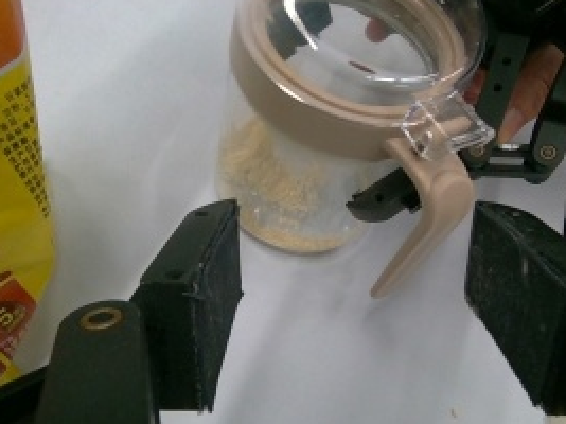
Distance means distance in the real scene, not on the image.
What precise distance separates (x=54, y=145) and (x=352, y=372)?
163 millimetres

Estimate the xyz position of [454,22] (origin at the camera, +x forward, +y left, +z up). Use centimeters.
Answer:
(16.0, -6.1, 6.7)

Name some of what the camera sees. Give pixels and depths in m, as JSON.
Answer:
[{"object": "beige handle", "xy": [429, 215], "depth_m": 0.141}]

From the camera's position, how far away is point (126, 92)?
234 mm

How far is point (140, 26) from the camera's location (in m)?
0.259

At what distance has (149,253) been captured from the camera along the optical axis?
0.194m

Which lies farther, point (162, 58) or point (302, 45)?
point (162, 58)

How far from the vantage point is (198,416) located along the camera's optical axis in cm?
16.6

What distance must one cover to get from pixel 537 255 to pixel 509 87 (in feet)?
0.341

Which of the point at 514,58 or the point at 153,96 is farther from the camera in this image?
the point at 153,96

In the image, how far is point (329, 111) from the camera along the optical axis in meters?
0.142

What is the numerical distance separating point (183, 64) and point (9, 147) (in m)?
0.157

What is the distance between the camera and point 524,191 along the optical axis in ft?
0.896

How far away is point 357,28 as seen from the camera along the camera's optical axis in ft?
0.518

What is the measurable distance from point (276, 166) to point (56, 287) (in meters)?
0.095

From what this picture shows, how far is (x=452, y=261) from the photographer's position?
9.12 inches

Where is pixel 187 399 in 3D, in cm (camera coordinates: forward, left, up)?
(7.7, 1.6, -3.1)

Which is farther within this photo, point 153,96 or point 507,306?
point 153,96
